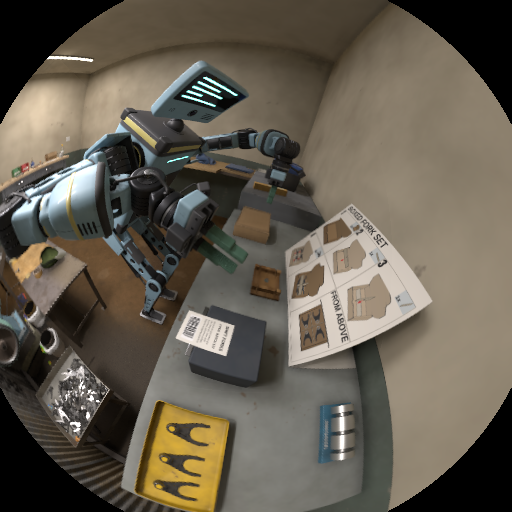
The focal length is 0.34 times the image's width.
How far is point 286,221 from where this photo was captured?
92.6 cm

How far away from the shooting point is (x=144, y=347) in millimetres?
868

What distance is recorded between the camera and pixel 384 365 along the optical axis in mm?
251

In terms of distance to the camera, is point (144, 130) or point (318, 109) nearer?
point (144, 130)

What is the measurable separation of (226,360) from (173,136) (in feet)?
2.094

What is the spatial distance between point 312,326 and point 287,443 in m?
0.255

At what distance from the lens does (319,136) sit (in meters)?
1.253

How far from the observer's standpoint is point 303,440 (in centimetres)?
18.0

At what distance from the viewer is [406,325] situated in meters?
0.240

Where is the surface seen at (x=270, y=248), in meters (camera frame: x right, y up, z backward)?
(0.054, 0.028, -0.644)

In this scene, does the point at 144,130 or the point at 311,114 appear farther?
the point at 311,114

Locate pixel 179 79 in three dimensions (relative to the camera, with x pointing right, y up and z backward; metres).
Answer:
(-0.201, 0.463, -0.251)

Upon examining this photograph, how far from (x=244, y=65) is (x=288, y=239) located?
231.3 cm

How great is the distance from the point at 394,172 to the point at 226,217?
232.8 centimetres

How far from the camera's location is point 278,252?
637 mm

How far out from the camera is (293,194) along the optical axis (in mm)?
1084

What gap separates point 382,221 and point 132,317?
150.8 cm

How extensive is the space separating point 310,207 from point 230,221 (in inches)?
19.81

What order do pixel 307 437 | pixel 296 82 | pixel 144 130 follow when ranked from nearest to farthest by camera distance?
pixel 307 437 → pixel 144 130 → pixel 296 82

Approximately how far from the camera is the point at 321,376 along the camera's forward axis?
0.301 metres

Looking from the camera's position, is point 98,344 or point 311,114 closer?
point 98,344

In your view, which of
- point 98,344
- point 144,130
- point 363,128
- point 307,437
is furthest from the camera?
point 98,344

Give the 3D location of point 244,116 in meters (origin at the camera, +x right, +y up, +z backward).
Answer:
(-0.140, 1.703, -1.635)
